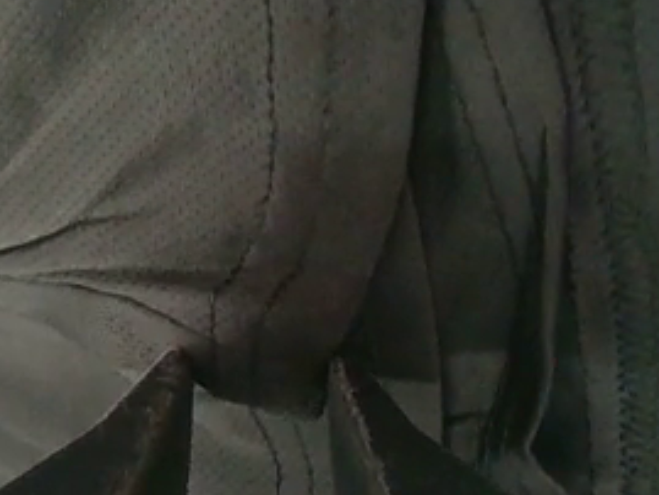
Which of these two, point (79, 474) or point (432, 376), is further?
point (432, 376)

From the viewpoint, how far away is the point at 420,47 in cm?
11.6

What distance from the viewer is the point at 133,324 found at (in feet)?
0.493

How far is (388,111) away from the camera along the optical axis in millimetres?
121

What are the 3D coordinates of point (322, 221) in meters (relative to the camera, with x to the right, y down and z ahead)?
(-0.001, -0.003, 0.131)

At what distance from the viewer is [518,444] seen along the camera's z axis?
153 mm

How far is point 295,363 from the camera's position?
5.83 inches

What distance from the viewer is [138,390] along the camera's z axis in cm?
12.5

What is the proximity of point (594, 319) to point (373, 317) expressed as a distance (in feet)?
0.104

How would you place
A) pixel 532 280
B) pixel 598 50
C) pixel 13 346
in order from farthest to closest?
pixel 13 346 > pixel 532 280 > pixel 598 50

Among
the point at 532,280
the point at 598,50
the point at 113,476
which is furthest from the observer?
the point at 532,280

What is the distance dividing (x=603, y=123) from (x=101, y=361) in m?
0.092

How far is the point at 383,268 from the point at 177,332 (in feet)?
0.111

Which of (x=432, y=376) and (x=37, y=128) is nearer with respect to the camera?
(x=37, y=128)

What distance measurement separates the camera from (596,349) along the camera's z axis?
0.143 m

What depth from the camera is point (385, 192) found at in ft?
0.421

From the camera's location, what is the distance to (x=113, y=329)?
0.153m

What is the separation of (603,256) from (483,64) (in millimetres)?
33

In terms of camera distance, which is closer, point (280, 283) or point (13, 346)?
point (280, 283)

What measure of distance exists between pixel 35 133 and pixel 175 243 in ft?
0.081

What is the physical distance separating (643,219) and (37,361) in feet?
0.355

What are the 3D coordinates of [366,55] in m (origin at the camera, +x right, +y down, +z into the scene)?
(0.004, -0.023, 0.116)

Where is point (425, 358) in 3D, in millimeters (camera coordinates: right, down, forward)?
(14, 17, 150)
